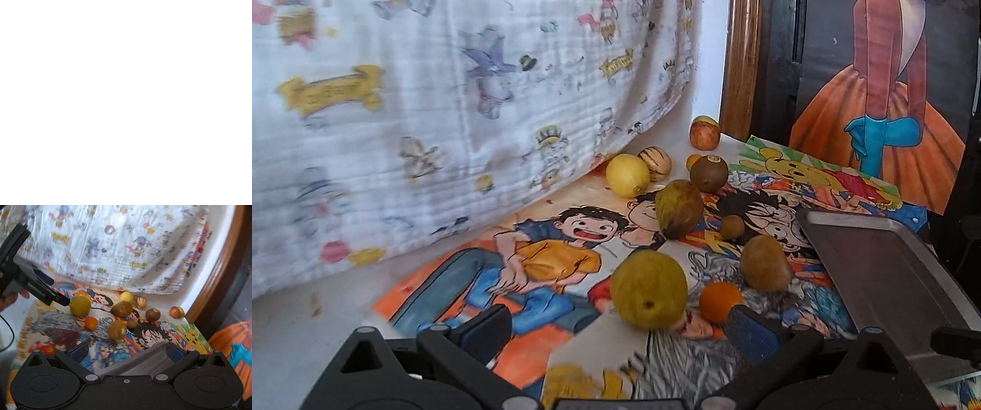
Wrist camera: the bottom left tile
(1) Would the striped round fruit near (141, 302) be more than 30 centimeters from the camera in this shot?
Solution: Yes.
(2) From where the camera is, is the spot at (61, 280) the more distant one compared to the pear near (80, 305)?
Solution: Yes.
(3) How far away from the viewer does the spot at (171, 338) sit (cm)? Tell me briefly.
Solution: The distance from the camera to the spot at (171, 338) is 41.8 centimeters.
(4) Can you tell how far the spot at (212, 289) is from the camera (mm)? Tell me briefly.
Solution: Looking through the camera, the spot at (212, 289) is about 542 millimeters away.
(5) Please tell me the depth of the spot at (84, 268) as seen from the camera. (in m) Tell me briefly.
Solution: The estimated depth of the spot at (84, 268) from the camera is 0.382 meters.
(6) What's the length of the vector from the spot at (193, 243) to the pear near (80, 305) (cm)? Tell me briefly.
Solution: Taking depth into account, the spot at (193, 243) and the pear near (80, 305) are 57.7 centimeters apart.
